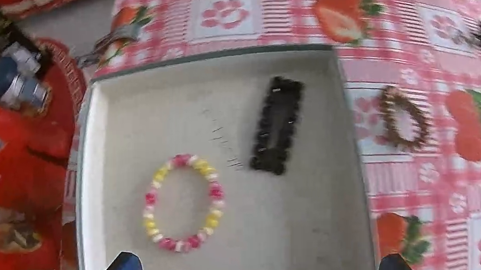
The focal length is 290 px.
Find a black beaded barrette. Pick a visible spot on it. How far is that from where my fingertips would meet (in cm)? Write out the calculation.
Where the fingertips would meet: at (259, 247), depth: about 13.1 cm
Black beaded barrette: at (276, 127), depth: about 22.0 cm
Forward = object depth - fingertip depth = 22.0 - 13.1 = 8.9 cm
Right of the fingertips: about 1.3 cm
Down from the fingertips: about -7.0 cm
Total distance = sqrt(forward^2 + right^2 + down^2) = sqrt(8.9^2 + 1.3^2 + (-7.0)^2) = 11.4 cm
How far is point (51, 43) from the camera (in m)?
0.51
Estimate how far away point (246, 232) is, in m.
0.21
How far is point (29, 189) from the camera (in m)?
0.32
